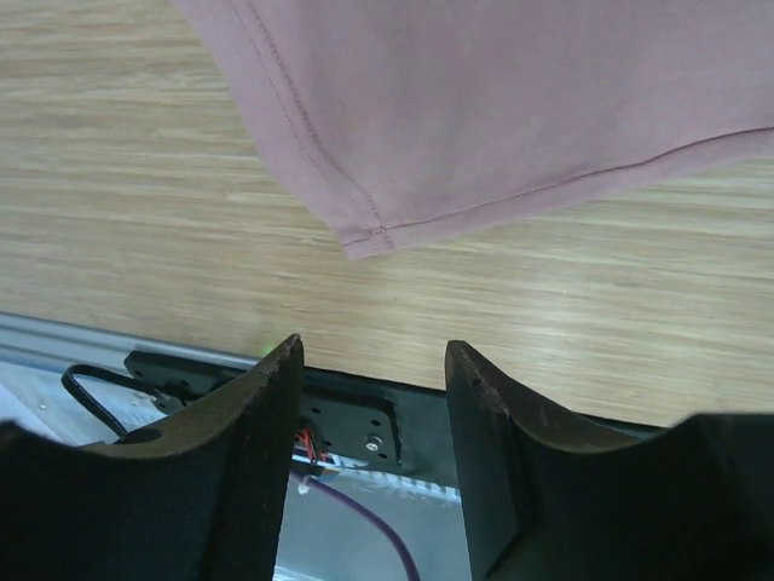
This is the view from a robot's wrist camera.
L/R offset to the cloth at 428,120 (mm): right 18
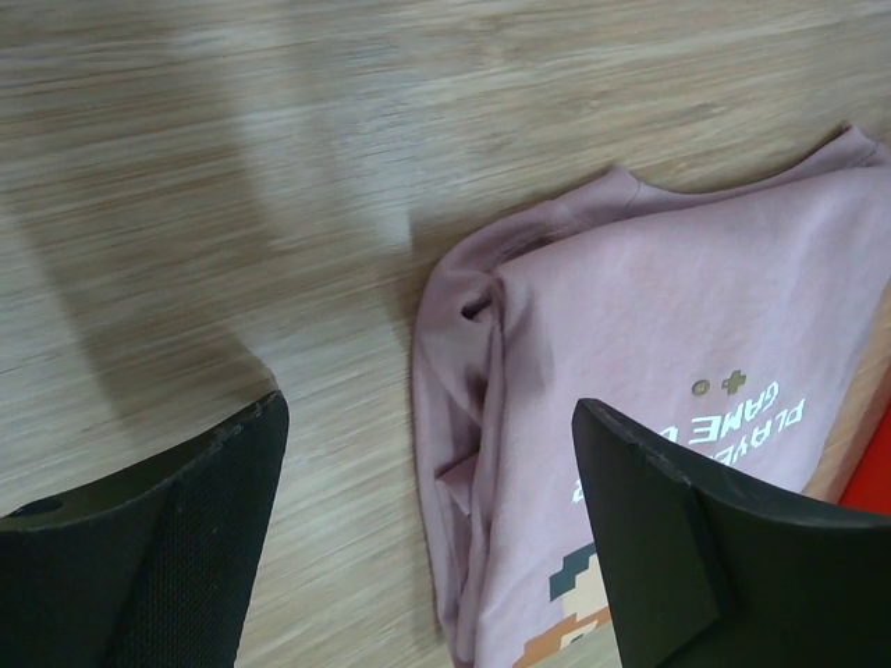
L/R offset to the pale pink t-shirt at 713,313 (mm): right 100
